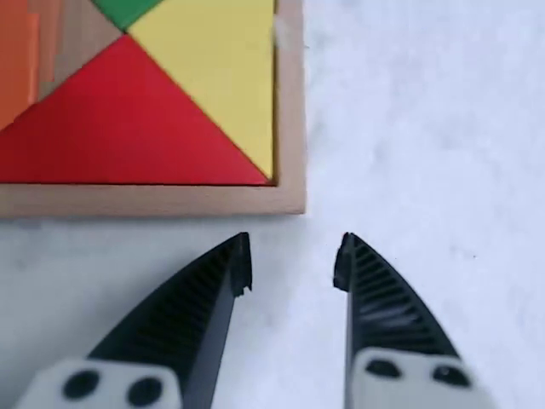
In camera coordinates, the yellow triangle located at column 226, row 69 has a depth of 13.2 centimeters.
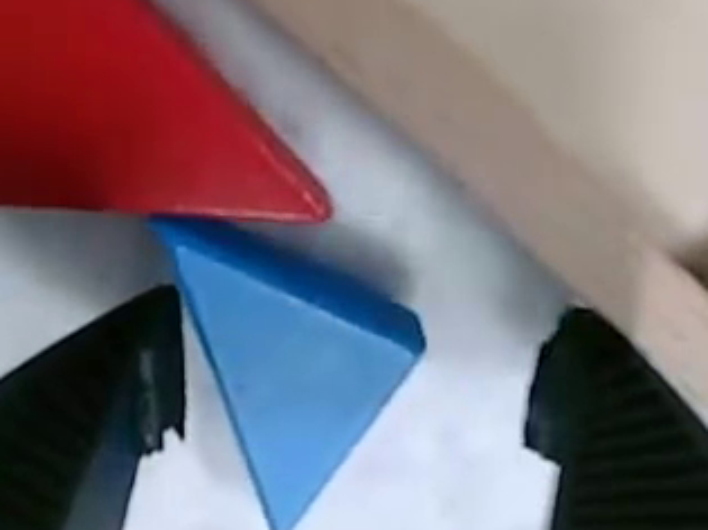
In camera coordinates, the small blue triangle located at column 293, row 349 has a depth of 11.6 centimeters.
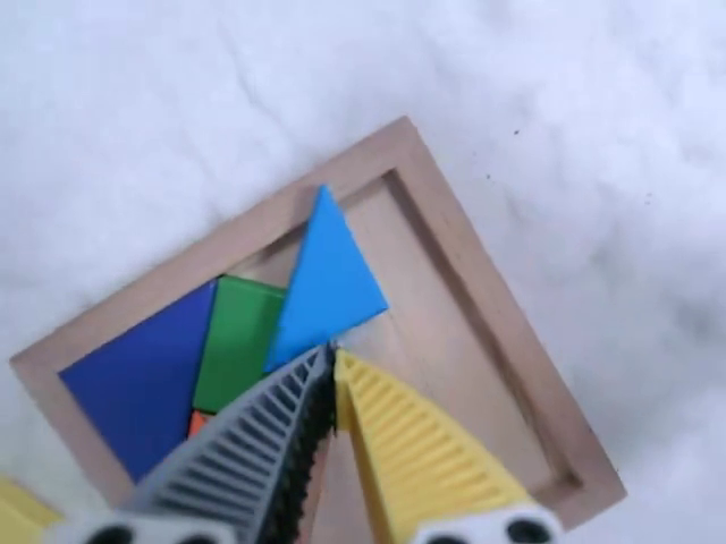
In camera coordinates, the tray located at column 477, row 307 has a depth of 14.2 centimeters.
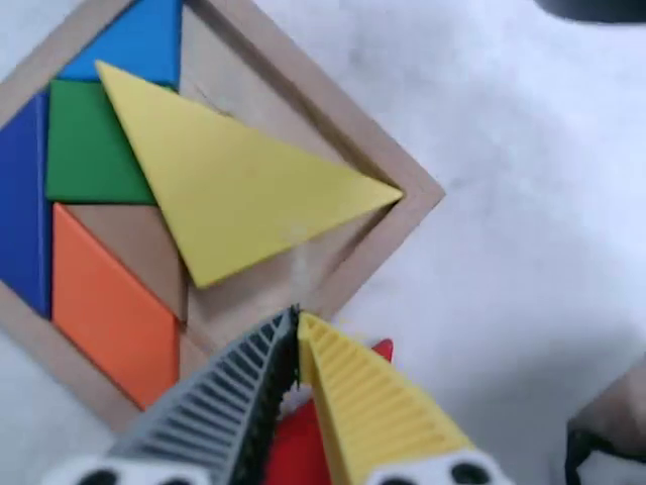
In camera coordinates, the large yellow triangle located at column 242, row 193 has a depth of 13.7 centimeters.
